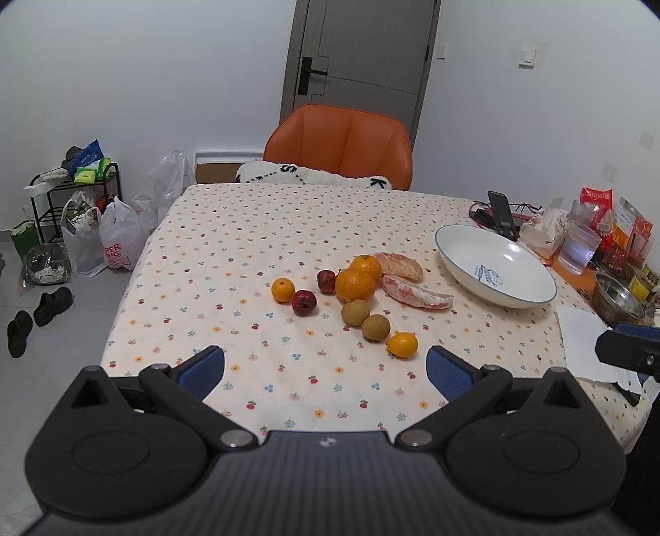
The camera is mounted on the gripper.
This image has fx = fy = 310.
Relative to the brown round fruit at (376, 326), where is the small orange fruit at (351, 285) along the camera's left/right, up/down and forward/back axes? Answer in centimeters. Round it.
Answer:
2 cm to the left / 4 cm up / 3 cm forward
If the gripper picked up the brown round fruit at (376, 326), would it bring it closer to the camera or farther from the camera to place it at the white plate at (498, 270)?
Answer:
farther
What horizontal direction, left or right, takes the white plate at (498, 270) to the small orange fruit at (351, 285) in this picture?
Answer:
left
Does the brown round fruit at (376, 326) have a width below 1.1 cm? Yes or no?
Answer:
no
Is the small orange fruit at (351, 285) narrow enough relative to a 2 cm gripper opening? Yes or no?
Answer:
no
